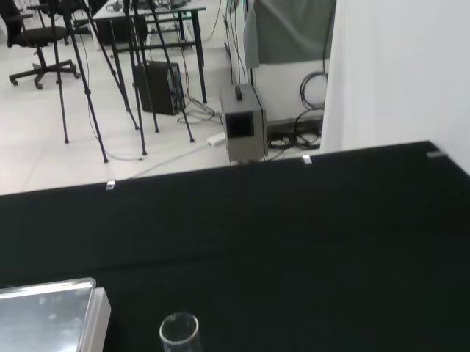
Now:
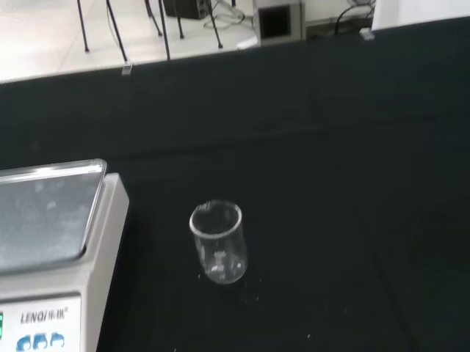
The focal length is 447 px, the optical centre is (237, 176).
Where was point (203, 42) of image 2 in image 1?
[177, 135]
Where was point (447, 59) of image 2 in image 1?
[366, 184]
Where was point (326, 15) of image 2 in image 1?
[286, 116]
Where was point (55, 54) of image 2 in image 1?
[36, 145]
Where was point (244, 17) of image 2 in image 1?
[214, 114]
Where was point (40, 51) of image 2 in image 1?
[22, 141]
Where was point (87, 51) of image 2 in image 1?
[67, 143]
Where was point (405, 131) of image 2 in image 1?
[329, 248]
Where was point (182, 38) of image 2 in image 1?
[157, 132]
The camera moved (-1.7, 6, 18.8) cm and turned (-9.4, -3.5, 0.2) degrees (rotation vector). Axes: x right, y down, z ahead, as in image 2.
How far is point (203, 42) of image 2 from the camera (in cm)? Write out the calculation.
In image 1: (177, 135)
Lens distortion: small
Without the rotation = (177, 135) rotated by (9.4, 3.5, -0.2) degrees = (203, 60)
Parallax in y = 60 − 42 = 18 px
Pixels from centre = 60 − 176 = -116 px
Depth = (focal length × move down − pixels from centre × move ahead) / parallax = (447 × 6 − (-116) × 18.8) / 18 = (2682 − (-2180.8)) / 18 = 4862.8 / 18 = 270.2 cm
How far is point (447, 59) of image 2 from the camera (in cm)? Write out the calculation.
In image 1: (366, 184)
Lens distortion: small
Without the rotation = (366, 184) rotated by (9.4, 3.5, -0.2) degrees = (398, 109)
Parallax in y = 109 − 59 = 50 px
Pixels from centre = 109 − 176 = -67 px
Depth = (focal length × move down − pixels from centre × move ahead) / parallax = (447 × 6 − (-67) × 18.8) / 50 = (2682 − (-1259.6)) / 50 = 3941.6 / 50 = 78.8 cm
